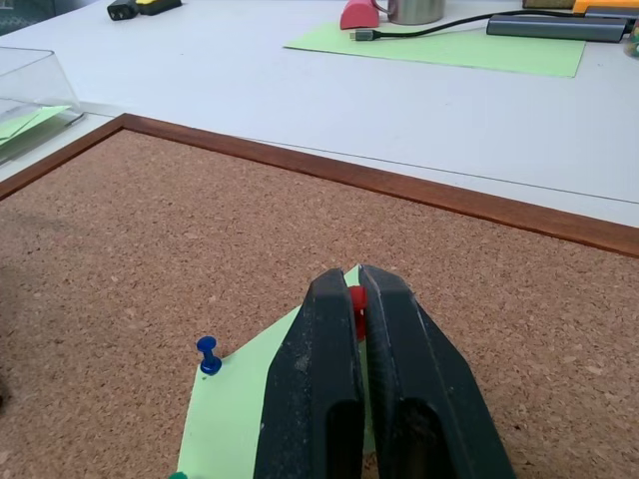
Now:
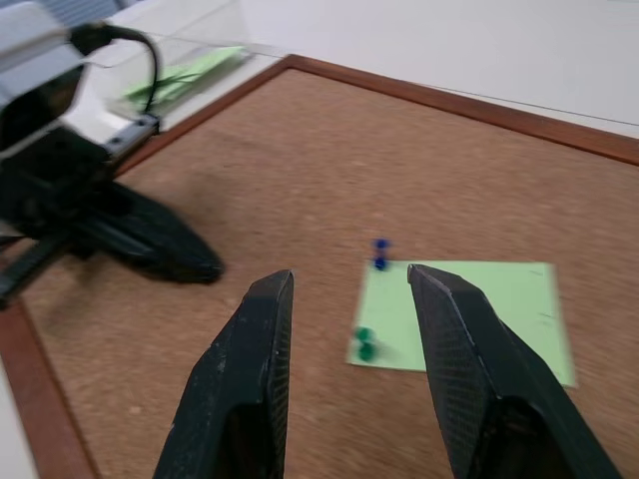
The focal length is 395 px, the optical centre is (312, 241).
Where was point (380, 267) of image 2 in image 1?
[210, 372]
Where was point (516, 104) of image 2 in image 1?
[359, 158]
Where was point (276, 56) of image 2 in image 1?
[109, 115]
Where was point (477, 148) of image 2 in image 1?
[321, 208]
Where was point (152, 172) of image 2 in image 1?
out of view
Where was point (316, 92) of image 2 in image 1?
[150, 155]
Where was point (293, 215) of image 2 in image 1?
[108, 310]
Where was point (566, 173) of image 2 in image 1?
[409, 228]
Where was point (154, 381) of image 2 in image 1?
out of view
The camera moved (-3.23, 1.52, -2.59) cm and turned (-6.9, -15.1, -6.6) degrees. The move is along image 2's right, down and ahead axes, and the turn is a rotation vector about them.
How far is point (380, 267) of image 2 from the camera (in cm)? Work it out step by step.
Same point in image 1: (210, 372)
Lens distortion: small
Without the rotation = (210, 372) rotated by (6.9, 15.1, 6.6) degrees = (307, 311)
Shift in x = 307 - 380 = -73 px
Pixels from centre = 307 - 312 = -5 px
Depth = (focal length * move right - pixels from centre * move ahead) / shift = (395 * (-3.23) - (-5) * (-2.59)) / (-73) = (-1275.85 - 12.95) / (-73) = -1288.8 / (-73) = 17.7 cm
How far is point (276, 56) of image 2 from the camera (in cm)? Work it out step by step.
Same point in image 1: (109, 115)
Lens distortion: small
Without the rotation = (109, 115) rotated by (6.9, 15.1, 6.6) degrees = (238, 58)
Shift in x = 238 - 276 = -38 px
Pixels from centre = 238 - 312 = -74 px
Depth = (focal length * move right - pixels from centre * move ahead) / shift = (395 * (-3.23) - (-74) * (-2.59)) / (-38) = (-1275.85 - 191.66) / (-38) = -1467.51 / (-38) = 38.6 cm
